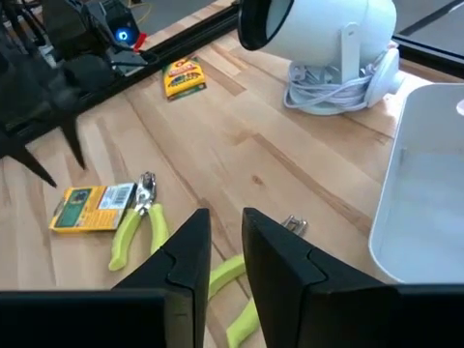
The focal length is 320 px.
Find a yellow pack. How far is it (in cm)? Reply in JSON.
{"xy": [182, 72], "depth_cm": 58.3}
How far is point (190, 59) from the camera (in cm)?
62.2
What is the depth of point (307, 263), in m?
0.068
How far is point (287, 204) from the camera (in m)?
0.339
